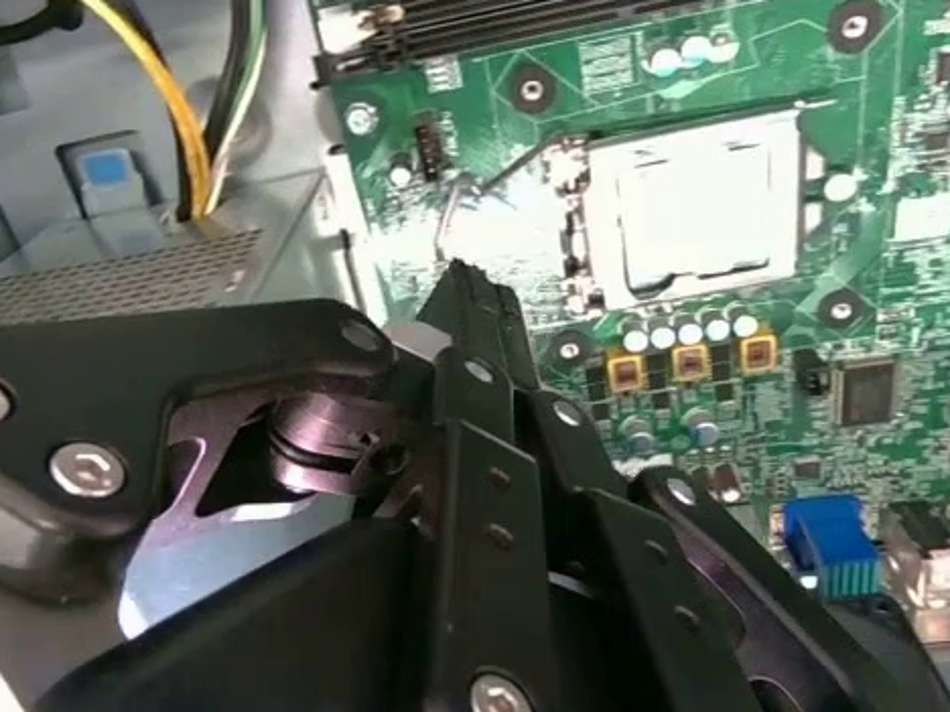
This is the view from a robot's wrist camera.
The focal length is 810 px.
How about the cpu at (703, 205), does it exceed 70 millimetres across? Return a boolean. False
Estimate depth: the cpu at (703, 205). It's 204 millimetres away.
